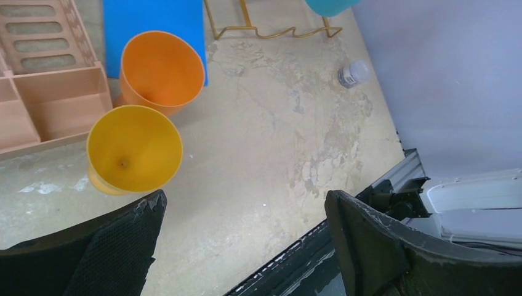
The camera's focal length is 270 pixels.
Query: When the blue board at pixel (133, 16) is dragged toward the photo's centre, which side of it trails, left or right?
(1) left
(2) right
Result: (1)
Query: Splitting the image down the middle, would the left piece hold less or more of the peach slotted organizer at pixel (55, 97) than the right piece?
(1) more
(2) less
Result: (1)
